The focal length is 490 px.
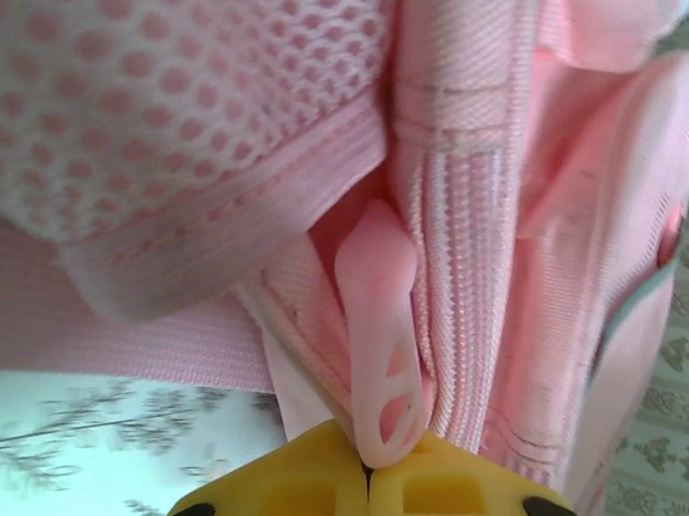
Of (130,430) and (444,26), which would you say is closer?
(444,26)

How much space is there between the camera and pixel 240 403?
0.150 metres

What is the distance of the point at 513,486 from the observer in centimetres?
6.5

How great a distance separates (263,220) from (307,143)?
11 millimetres

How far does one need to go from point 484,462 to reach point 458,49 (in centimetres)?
5.8

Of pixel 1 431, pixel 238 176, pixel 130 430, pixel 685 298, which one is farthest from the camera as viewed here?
pixel 685 298

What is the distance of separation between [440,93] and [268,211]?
0.027 metres

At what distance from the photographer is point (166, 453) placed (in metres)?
0.131

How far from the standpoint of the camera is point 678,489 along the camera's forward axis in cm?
62.6

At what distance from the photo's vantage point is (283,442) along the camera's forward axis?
0.168 meters

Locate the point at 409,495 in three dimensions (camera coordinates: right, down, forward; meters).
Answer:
(0.009, 0.033, 0.068)

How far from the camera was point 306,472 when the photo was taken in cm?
7.1

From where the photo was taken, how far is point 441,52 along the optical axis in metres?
0.060

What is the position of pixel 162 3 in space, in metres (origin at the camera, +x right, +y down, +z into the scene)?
(-0.017, -0.024, 0.046)

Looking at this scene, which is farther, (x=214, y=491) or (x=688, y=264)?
(x=688, y=264)

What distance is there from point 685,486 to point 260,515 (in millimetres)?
774

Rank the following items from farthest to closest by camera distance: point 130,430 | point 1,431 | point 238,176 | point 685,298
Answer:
point 685,298, point 130,430, point 1,431, point 238,176

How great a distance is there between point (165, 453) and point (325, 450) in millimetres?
73

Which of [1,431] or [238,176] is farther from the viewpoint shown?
[1,431]

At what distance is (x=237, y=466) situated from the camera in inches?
5.99

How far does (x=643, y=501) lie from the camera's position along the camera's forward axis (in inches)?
25.42

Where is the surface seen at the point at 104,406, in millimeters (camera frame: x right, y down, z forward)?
(-56, 35, 115)
